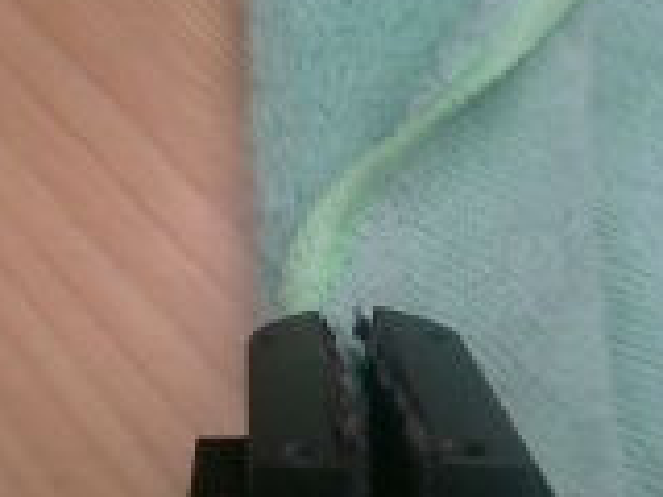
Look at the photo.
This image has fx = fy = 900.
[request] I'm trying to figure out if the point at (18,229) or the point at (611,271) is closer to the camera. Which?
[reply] The point at (611,271).
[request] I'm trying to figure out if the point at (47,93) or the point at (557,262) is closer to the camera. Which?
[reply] The point at (557,262).
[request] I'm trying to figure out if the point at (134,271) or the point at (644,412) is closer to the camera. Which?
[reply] The point at (644,412).
